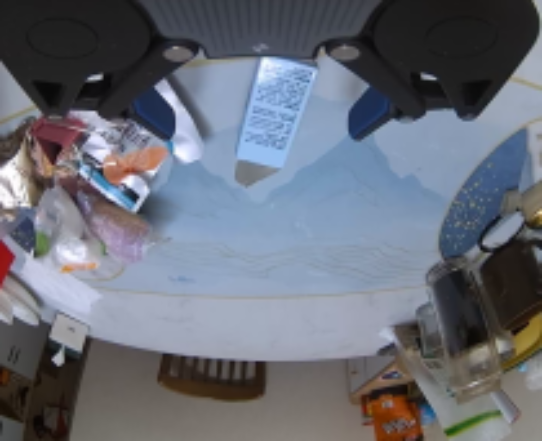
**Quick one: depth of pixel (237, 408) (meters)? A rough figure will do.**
1.02 m

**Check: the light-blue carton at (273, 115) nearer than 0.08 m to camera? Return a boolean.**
false

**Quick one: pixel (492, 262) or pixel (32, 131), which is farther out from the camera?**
pixel (492, 262)

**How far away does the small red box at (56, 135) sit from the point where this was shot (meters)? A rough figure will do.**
0.14 m

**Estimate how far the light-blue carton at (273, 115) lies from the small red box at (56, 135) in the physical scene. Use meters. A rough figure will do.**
0.14 m

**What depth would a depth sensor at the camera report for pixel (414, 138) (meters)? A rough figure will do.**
0.19 m

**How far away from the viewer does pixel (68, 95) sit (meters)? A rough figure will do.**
0.07 m

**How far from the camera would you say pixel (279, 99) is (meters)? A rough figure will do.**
0.15 m

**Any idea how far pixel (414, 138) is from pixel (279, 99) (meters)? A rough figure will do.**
0.12 m

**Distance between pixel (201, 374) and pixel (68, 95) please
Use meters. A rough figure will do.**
1.29 m

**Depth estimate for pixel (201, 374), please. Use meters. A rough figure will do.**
1.10 m

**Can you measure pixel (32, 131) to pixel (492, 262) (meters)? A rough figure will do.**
0.51 m

